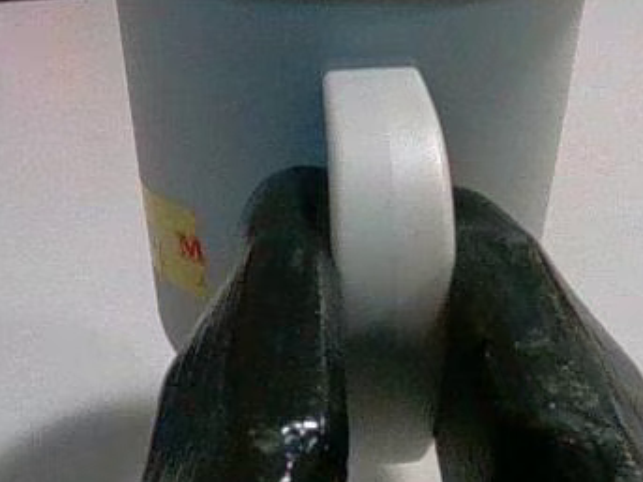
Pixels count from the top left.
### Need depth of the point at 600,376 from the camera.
0.06 meters.

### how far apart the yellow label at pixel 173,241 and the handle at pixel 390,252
0.07 meters.

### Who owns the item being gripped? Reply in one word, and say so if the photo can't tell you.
Unknown

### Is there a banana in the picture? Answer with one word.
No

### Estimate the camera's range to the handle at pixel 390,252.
0.07 meters.

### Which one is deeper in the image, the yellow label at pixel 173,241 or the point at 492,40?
The yellow label at pixel 173,241.

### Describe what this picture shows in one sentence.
Two shiny black gripper fingers are positioned on either side of the handle of a pale mug with a yellow label, against a whitish surface.

